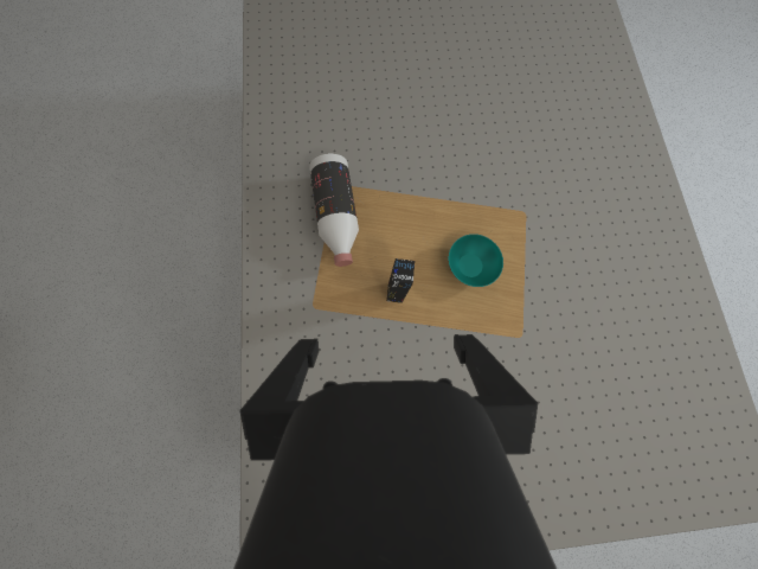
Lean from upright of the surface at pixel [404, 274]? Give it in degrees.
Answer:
90°
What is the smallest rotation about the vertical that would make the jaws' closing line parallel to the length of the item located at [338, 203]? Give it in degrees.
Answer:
82°
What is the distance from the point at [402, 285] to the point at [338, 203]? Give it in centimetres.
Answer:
19 cm
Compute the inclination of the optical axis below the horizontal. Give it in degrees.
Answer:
75°
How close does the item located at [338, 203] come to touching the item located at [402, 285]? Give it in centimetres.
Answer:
7 cm
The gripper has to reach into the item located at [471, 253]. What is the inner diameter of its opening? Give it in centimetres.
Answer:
9 cm
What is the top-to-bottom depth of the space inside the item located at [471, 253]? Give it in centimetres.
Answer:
3 cm
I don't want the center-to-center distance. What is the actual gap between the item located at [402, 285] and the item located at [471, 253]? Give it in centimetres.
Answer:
8 cm
